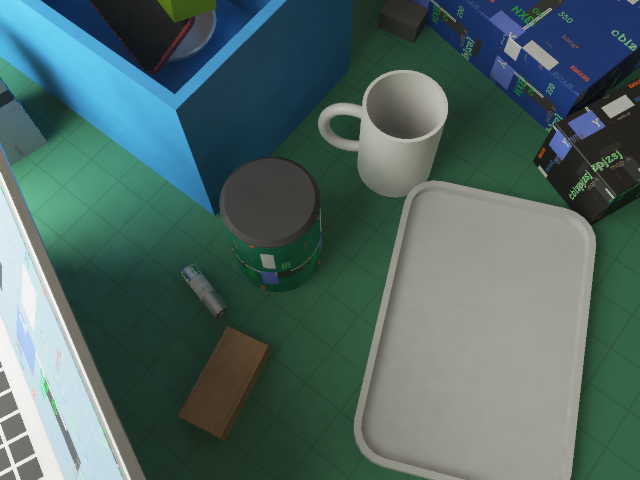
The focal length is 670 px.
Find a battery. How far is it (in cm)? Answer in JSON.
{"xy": [205, 291], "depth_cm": 55.8}
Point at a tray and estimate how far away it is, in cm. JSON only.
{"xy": [479, 339], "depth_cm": 55.2}
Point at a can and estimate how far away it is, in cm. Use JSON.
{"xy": [273, 222], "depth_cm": 47.7}
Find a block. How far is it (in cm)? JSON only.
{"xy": [403, 19], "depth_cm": 65.4}
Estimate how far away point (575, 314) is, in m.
0.559
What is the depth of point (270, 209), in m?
0.481
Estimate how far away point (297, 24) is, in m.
0.513
